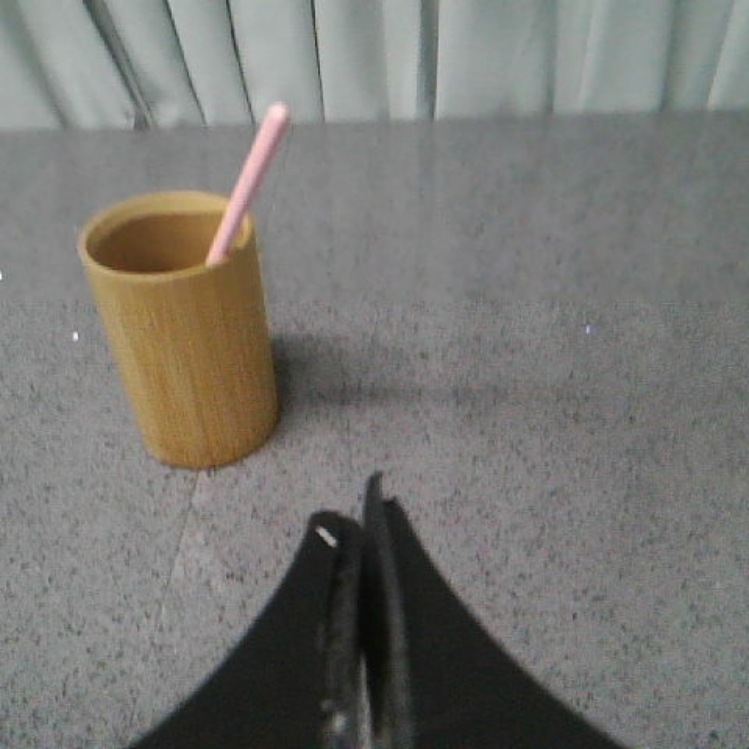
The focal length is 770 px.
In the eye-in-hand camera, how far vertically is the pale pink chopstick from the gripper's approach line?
2.6 centimeters up

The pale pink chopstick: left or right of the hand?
left

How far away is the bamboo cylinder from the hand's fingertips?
25.2 centimeters

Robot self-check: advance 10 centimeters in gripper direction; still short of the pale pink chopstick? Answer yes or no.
yes

